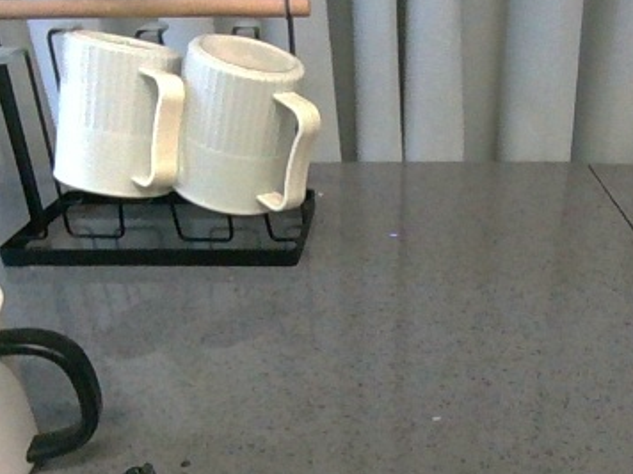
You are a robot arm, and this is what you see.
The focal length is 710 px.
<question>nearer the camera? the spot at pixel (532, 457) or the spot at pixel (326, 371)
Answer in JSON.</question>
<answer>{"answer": "spot at pixel (532, 457)"}</answer>
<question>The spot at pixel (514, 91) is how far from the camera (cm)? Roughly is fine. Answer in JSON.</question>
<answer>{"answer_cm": 70}</answer>
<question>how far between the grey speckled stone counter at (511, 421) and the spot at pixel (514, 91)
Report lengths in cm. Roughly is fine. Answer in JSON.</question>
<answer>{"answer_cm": 44}</answer>
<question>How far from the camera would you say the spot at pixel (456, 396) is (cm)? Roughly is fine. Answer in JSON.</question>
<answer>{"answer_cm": 36}</answer>
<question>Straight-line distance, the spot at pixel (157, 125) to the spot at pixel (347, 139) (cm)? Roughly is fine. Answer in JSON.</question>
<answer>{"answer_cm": 32}</answer>
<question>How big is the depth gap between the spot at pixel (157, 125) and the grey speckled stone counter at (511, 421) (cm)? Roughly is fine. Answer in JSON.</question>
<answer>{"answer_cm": 12}</answer>
